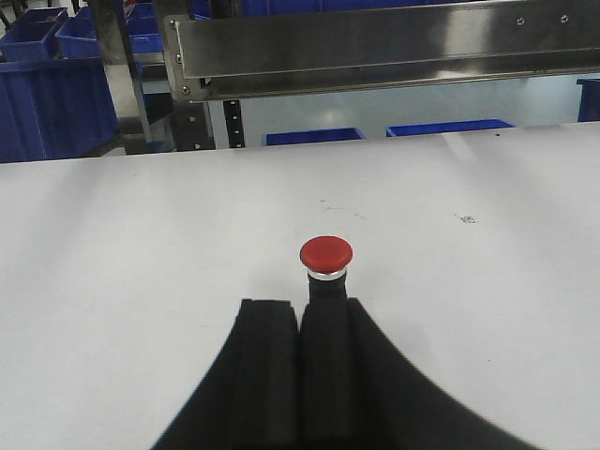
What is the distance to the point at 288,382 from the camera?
80 millimetres

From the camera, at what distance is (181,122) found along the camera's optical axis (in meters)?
0.784

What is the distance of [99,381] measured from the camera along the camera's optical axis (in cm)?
33.3

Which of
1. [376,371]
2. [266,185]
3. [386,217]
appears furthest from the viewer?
[266,185]

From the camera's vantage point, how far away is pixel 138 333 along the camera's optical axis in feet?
1.209

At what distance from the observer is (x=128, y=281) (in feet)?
1.381

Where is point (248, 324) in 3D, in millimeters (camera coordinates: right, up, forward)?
(-10, -24, 97)

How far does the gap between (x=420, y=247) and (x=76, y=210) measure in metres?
0.378

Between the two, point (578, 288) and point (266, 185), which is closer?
point (578, 288)

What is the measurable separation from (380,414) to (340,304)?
1.42 inches

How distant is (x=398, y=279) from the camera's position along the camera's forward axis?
410 mm

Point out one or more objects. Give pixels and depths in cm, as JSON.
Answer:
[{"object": "steel shelf rail", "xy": [375, 48], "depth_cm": 60.1}, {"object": "table", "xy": [142, 235], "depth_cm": 47.9}, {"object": "red button", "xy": [327, 254], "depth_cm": 32.6}]

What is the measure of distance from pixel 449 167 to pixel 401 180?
69 mm

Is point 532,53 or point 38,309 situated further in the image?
point 532,53

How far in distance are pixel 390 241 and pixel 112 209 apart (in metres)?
0.310

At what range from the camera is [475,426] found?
0.067m

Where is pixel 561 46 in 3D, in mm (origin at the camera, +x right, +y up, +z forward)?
(343, 214, 613)

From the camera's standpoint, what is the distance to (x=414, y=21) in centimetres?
58.6
